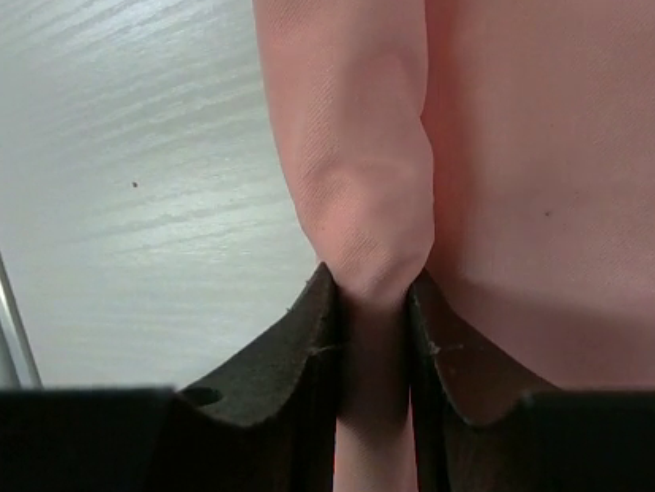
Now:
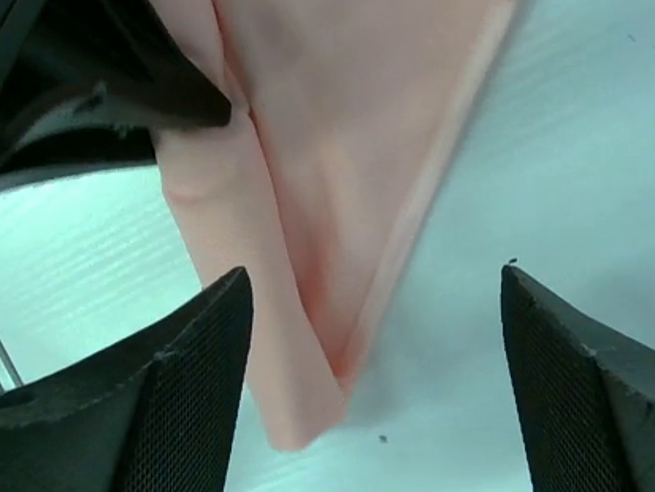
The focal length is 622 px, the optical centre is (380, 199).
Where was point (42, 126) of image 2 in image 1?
moved
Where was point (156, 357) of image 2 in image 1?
on the gripper
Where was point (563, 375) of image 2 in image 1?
on the gripper
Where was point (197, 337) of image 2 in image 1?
on the gripper
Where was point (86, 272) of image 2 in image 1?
[143, 336]
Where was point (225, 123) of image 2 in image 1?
moved
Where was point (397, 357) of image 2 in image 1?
out of view
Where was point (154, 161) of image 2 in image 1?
moved
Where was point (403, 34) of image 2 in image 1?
out of view
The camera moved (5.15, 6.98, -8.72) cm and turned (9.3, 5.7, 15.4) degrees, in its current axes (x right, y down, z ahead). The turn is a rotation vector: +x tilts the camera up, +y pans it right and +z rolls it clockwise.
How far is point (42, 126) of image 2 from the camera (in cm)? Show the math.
Same point in image 1: it moved, so can't triangulate
Depth ≈ 13.2 cm
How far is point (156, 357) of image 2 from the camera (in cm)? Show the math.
Same point in image 1: it moves with the camera, so can't triangulate
Depth ≈ 9.5 cm
